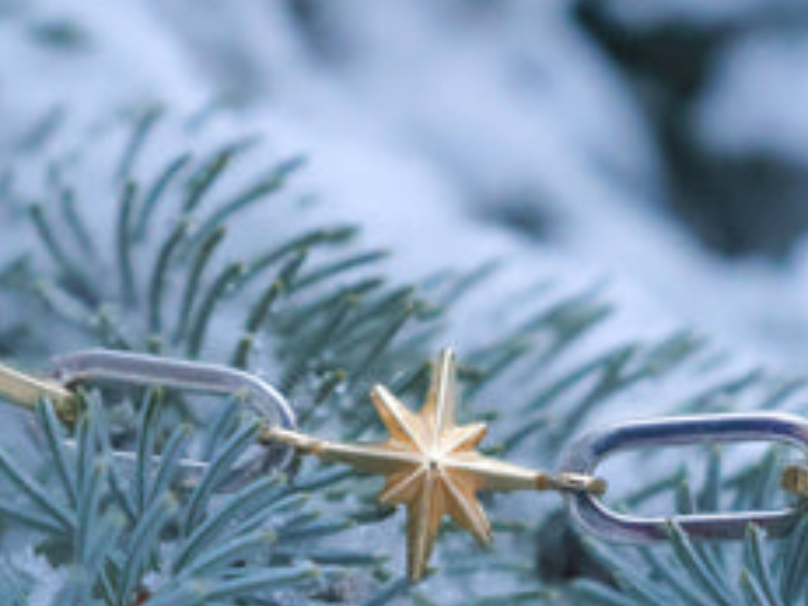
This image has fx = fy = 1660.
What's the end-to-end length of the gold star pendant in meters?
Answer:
0.027 metres
